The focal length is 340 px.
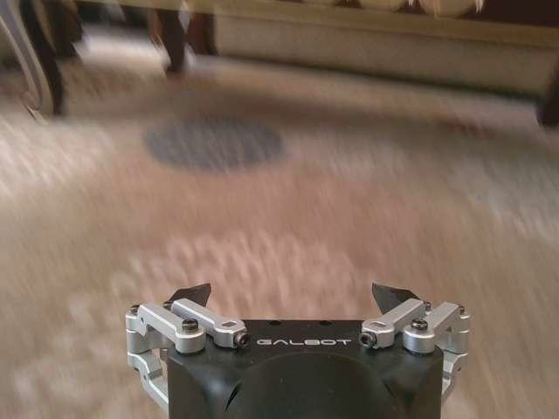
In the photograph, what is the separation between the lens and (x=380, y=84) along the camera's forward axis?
1709 millimetres

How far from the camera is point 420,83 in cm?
172.6

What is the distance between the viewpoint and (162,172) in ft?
2.372

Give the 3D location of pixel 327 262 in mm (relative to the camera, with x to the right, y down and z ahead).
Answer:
(78, 76, 517)

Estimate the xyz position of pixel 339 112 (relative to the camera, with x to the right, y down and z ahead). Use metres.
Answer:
(0.228, -0.356, 1.210)

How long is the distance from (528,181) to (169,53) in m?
1.382

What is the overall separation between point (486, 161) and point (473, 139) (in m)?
0.188

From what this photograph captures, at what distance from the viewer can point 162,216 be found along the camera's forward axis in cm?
58.8

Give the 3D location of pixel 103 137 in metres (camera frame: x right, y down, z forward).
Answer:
(-0.432, -0.188, 0.854)

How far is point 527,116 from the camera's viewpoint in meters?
1.369

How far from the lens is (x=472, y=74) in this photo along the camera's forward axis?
1.635 meters

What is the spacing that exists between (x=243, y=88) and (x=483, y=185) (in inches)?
38.09

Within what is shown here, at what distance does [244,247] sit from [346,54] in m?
1.505

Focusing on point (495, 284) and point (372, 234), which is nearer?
point (495, 284)

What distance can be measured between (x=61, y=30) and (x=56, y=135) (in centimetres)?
94.6

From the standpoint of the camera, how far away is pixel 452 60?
5.328 feet

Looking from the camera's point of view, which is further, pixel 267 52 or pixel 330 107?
pixel 267 52

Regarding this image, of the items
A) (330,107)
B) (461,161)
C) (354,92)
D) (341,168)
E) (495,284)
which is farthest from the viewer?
(354,92)

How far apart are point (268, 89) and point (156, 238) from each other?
1048 mm

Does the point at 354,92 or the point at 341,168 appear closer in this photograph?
the point at 341,168

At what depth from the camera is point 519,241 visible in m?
0.605

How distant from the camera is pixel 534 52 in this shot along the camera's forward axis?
59.90 inches

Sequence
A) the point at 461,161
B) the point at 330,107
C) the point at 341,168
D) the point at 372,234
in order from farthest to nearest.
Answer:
1. the point at 330,107
2. the point at 461,161
3. the point at 341,168
4. the point at 372,234
